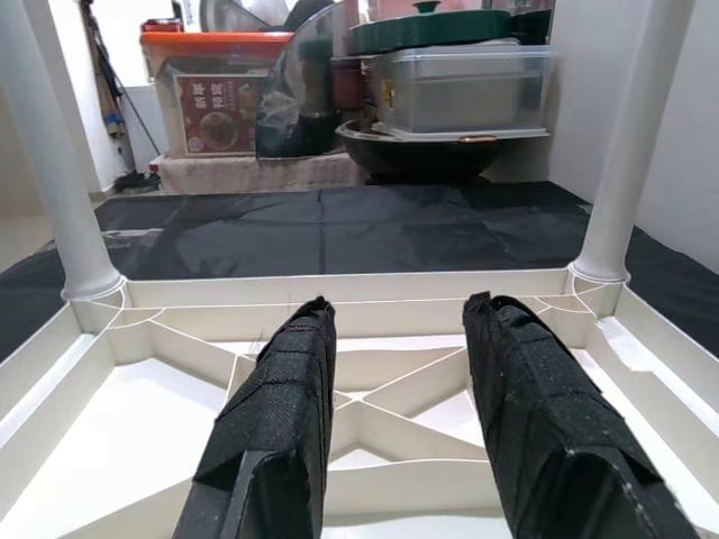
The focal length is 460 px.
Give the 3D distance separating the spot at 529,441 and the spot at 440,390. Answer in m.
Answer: 0.262
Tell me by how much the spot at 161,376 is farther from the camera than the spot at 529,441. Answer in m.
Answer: 0.285
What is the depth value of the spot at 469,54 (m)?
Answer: 0.785
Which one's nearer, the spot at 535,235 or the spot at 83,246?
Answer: spot at 83,246
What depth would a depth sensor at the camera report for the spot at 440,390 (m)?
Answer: 0.321
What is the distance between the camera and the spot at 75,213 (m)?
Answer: 0.394
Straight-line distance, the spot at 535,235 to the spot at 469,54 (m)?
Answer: 0.355
